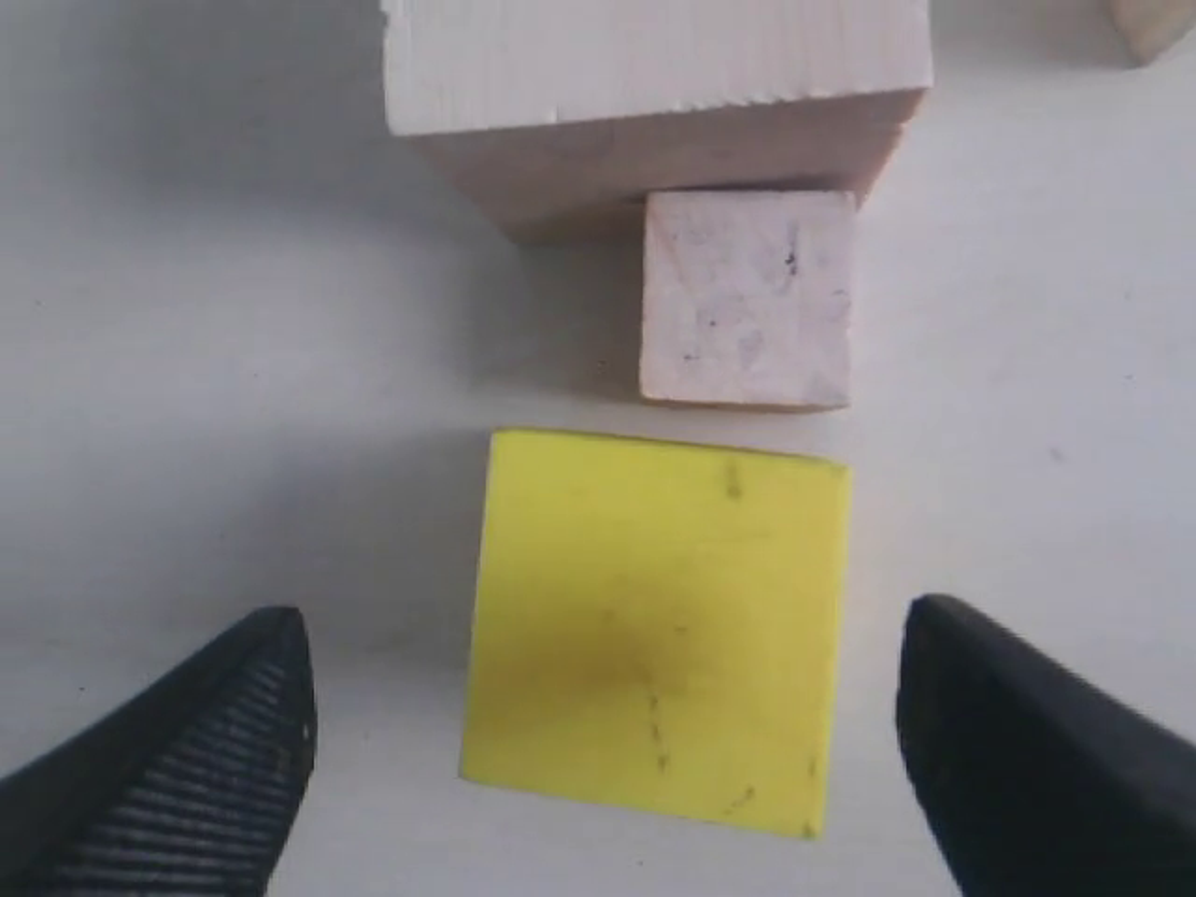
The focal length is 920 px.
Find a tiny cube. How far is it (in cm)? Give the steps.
Location: (744, 270)
Edges: (744, 405), (749, 194)
Apparent size = sqrt((749 - 744)^2 + (405 - 194)^2) = 211 px
Actual size: about 3.9 cm
Distance = focal length * actual size / apparent size = 920 * 3.9 / 211 = 17.0 cm
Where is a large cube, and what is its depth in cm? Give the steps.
Location: (563, 111)
Edges: (389, 119), (907, 119)
Apparent size = 907 - 389 = 518 px
Actual size: about 7.9 cm
Distance = focal length * actual size / apparent size = 920 * 7.9 / 518 = 14.0 cm
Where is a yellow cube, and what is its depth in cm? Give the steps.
Location: (662, 578)
Edges: (639, 808), (676, 444)
Apparent size = sqrt((676 - 639)^2 + (808 - 444)^2) = 366 px
Actual size: about 6.0 cm
Distance = focal length * actual size / apparent size = 920 * 6.0 / 366 = 15.1 cm
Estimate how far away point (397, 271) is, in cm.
22.6
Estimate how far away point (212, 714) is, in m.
0.092
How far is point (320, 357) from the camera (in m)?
0.228
